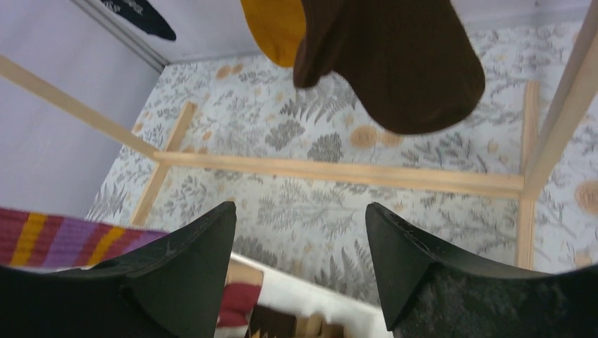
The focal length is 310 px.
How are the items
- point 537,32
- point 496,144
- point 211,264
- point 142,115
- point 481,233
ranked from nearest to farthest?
1. point 211,264
2. point 481,233
3. point 496,144
4. point 537,32
5. point 142,115

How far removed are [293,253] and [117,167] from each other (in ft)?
1.709

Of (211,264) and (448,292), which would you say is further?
(211,264)

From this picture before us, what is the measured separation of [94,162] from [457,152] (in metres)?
0.779

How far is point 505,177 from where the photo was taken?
29.9 centimetres

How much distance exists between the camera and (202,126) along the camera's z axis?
622 millimetres

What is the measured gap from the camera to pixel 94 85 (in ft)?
2.339

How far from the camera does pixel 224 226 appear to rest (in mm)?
127

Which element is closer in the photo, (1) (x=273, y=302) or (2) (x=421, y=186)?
(2) (x=421, y=186)

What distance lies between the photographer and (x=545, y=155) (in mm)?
224

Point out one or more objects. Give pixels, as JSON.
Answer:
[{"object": "brown sock", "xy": [403, 63]}]

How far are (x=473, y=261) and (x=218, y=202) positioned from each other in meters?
0.476

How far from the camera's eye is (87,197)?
0.727m

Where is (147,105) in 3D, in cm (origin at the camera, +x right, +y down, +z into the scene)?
(-38.9, -16.9, 76.2)

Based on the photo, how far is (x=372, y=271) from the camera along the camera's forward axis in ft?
1.179

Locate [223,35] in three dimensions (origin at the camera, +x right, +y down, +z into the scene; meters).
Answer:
(-0.169, -0.297, 0.657)

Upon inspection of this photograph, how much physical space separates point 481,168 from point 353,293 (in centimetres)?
21.0

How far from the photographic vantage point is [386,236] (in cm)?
11.2
